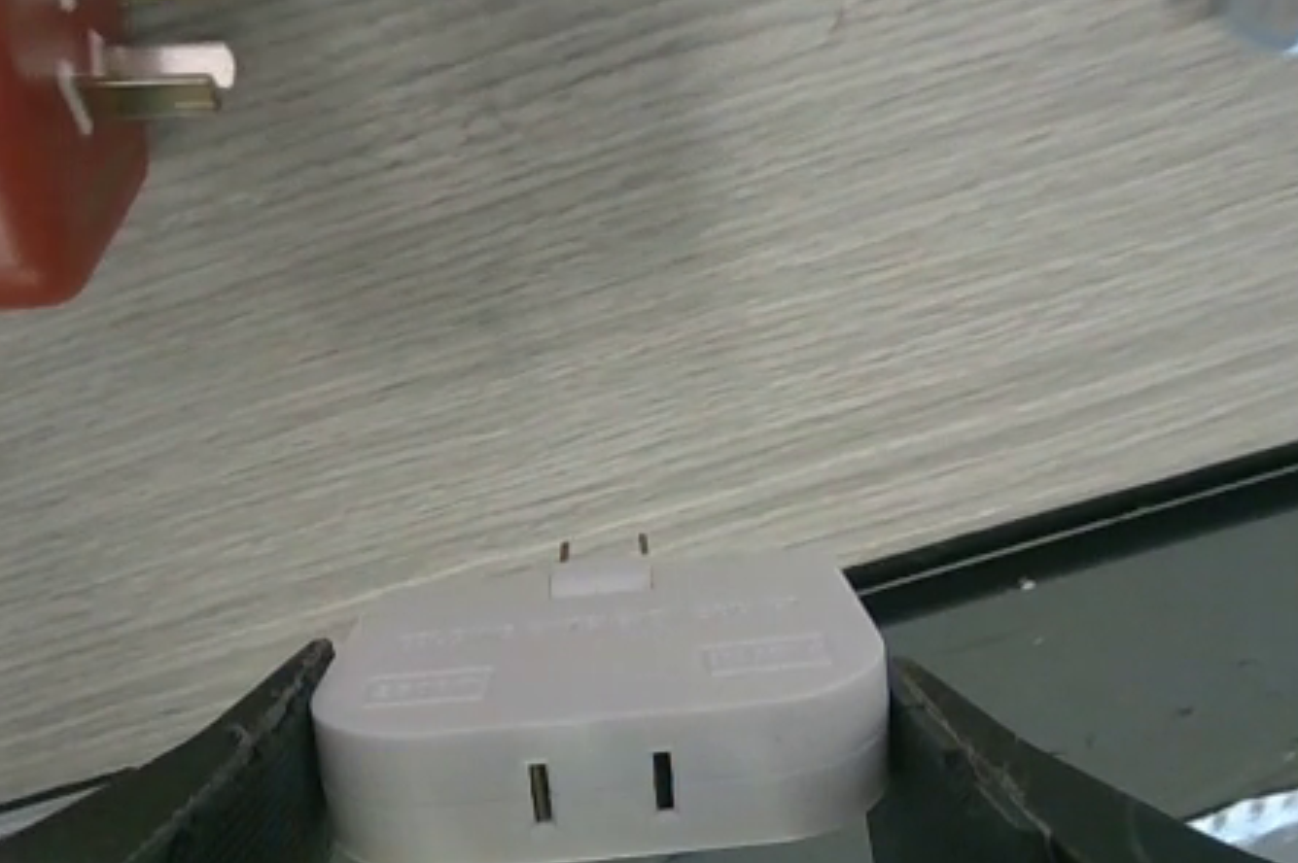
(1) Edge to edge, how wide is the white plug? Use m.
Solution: about 0.060 metres
